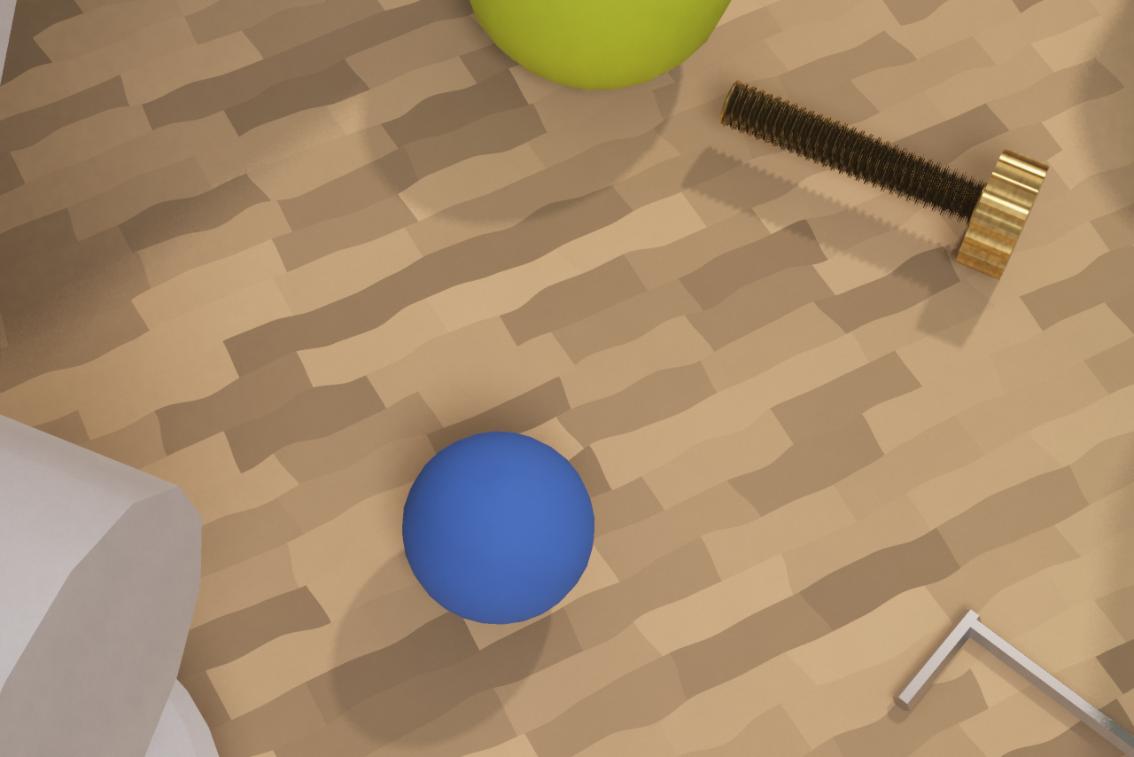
The bolt @ (x=901, y=173) sits 49 cm from the camera.
The camera sees the ball @ (x=498, y=527) at a depth of 42 cm.
The surface at (x=827, y=125) lies at roughly 50 cm from the camera.
The range from the camera to the surface at (x=548, y=600) is 43 cm.
Going straight from the surface at (x=548, y=600) to the bolt @ (x=901, y=173) covers 14 cm.
